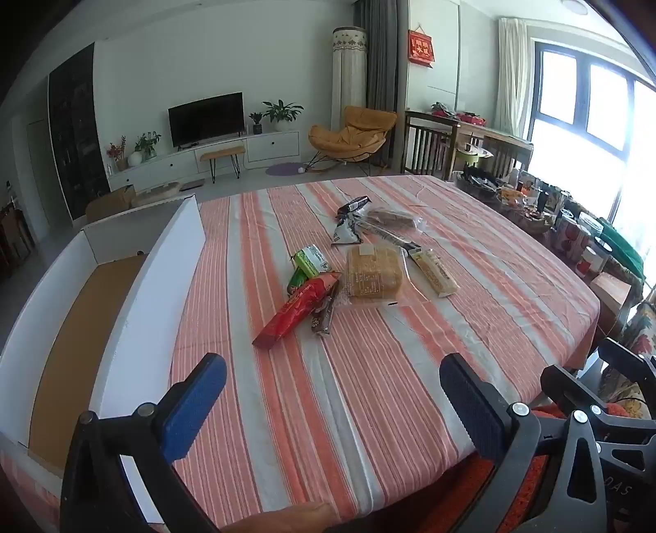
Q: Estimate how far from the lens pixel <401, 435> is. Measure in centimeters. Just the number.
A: 19.9
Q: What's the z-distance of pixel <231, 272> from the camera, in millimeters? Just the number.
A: 379
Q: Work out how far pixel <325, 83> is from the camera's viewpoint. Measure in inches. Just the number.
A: 90.0
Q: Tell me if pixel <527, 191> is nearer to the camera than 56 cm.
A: no
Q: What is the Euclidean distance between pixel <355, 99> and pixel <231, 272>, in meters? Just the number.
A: 2.746
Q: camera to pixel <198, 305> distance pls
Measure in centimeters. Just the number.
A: 32.2
